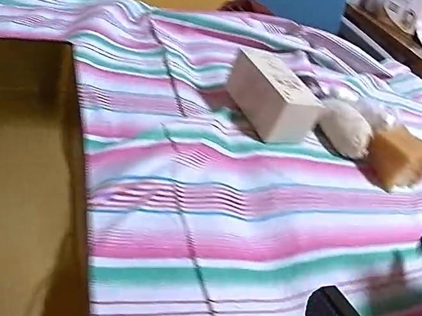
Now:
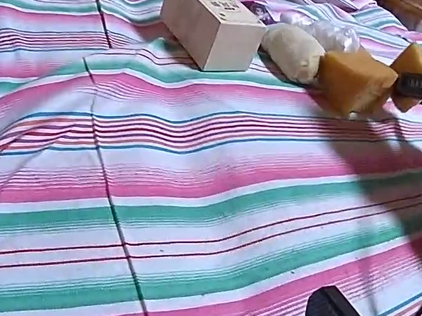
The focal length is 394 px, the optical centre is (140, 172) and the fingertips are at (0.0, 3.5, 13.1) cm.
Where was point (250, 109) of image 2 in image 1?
[306, 182]
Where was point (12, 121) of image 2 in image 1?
[102, 181]
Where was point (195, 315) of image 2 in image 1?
out of view
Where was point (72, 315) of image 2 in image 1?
out of view
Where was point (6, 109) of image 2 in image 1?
[95, 167]
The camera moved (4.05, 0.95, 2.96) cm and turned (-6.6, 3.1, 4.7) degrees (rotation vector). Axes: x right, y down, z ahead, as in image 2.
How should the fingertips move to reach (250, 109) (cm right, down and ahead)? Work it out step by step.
In image 1: (306, 182)
Lens distortion: too large to triangulate
Depth ~ 30.4 cm
Right of the camera ~ 8.8 cm
Down from the camera ~ -5.1 cm
From the fingertips = (right, down, depth) - fingertips = (8.8, -5.1, 30.4) - (0.0, 3.5, 13.1) = (8.8, -8.6, 17.3) cm
Would the fingertips close on that exact spot? no
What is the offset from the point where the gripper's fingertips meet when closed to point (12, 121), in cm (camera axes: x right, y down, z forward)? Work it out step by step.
In image 1: (102, 181)
Lens distortion: too large to triangulate
Depth ~ 23.9 cm
Right of the camera ~ -8.1 cm
Down from the camera ~ -3.2 cm
From the fingertips = (right, down, depth) - fingertips = (-8.1, -3.2, 23.9) - (0.0, 3.5, 13.1) = (-8.1, -6.7, 10.8) cm
Would the fingertips close on that exact spot? no
